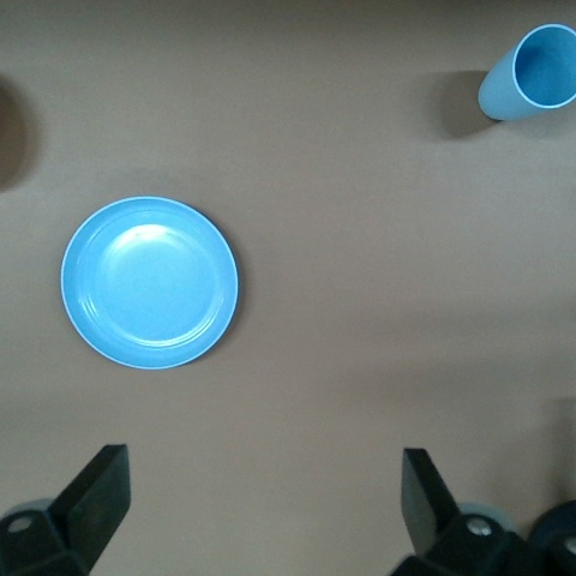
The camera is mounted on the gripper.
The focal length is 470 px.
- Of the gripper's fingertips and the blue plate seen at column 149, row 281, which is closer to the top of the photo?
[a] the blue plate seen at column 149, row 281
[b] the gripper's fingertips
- a
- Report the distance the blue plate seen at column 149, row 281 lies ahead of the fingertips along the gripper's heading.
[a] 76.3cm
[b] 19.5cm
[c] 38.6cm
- c
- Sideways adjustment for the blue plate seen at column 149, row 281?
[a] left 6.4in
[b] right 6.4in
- a
